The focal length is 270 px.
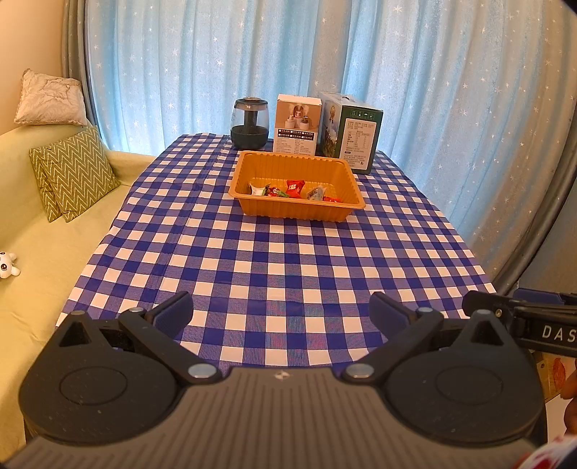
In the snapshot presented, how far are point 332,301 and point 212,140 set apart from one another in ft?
2.432

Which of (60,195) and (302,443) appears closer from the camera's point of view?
(302,443)

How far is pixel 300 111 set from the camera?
0.749 m

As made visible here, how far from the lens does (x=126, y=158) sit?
1.200m

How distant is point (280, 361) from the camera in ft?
1.035

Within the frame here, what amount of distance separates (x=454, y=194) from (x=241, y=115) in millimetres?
953

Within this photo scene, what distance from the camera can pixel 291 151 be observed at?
826 millimetres

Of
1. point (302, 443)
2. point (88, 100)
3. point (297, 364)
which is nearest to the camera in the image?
point (302, 443)

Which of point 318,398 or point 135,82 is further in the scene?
point 135,82

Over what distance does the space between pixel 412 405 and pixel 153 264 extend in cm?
45.6

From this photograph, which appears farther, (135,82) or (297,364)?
(135,82)

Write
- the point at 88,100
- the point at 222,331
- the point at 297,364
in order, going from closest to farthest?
the point at 297,364 < the point at 222,331 < the point at 88,100

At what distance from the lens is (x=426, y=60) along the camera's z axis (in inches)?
31.31

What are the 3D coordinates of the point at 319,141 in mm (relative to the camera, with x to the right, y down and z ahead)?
(131, -301, 893)

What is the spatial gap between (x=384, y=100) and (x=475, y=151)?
46.0 cm

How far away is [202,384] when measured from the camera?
0.055 meters

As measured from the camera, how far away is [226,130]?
3.793 feet

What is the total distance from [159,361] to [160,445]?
0.031 m

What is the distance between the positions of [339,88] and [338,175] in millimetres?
441

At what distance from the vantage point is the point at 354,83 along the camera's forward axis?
3.091 feet

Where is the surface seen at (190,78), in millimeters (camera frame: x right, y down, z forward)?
(-408, -675, 1034)

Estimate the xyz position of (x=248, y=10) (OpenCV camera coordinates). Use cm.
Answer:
(-13.0, -86.3, 80.4)

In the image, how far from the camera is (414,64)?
822mm
